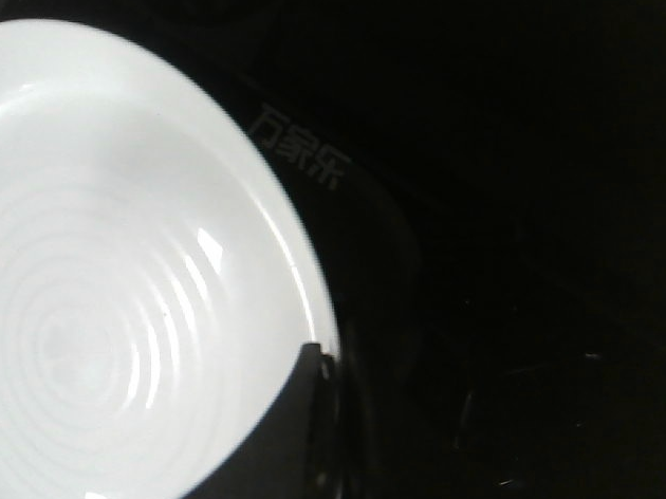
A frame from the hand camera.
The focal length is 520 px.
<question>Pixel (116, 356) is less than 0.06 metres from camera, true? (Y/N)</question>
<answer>N</answer>
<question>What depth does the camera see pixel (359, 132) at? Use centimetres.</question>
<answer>20.4</answer>
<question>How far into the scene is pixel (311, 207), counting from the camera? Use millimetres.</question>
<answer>194</answer>
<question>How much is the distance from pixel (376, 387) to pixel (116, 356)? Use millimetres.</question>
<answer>89</answer>
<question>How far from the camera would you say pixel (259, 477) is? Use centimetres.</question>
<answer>6.4</answer>
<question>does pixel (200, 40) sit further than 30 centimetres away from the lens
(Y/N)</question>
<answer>N</answer>
